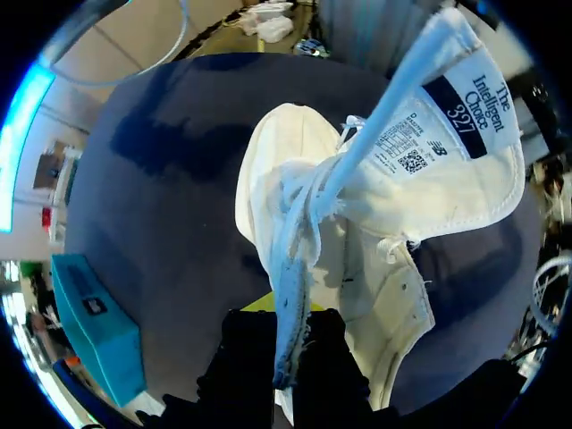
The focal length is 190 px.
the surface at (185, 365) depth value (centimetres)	25.3
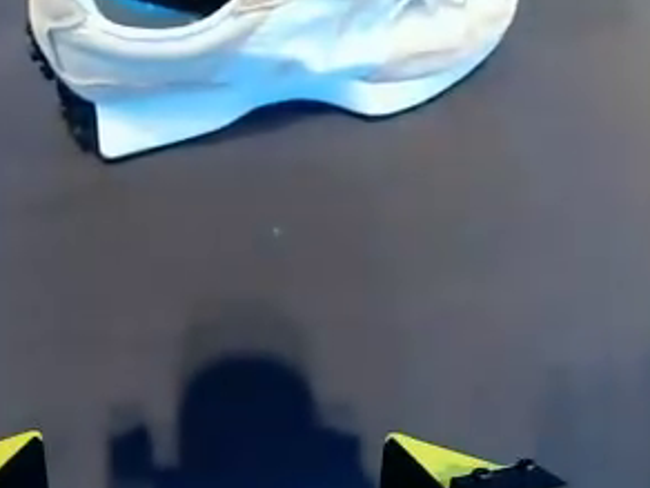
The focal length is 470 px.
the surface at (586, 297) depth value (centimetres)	27.0
